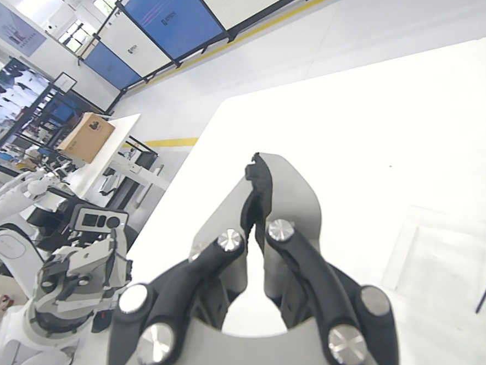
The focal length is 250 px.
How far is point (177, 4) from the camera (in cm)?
288.0
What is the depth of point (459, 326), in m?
0.227
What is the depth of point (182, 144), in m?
2.455
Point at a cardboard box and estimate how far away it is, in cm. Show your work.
Pixel: (92, 131)
Endpoints: (72, 157), (101, 118)
Apparent span = sqrt((101 - 72)^2 + (157 - 118)^2) = 49 px
Real span ≈ 31.5 cm
Depth = focal length * real span / apparent span = 250 * 31.5 / 49 = 160.7 cm
